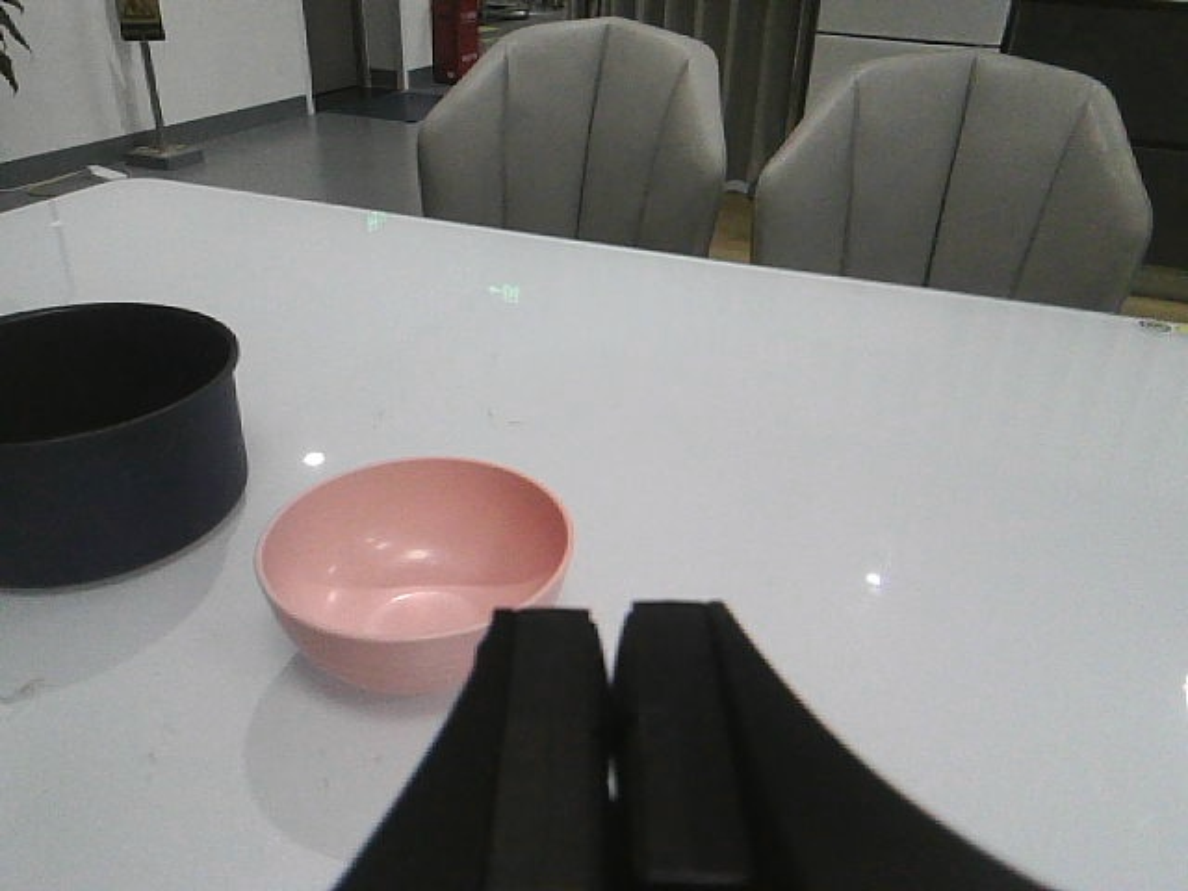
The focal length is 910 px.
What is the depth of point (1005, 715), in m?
0.397
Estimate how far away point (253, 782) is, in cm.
35.5
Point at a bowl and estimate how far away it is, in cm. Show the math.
Location: (385, 570)
Edges: (304, 654), (512, 472)
Size in pixels = √((512 − 304)² + (654 − 472)²) = 276 px
True size ≈ 13.0 cm
Depth = focal length × true size / size in pixels = 910 × 13.0 / 276 = 42.9 cm
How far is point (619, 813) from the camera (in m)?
0.081
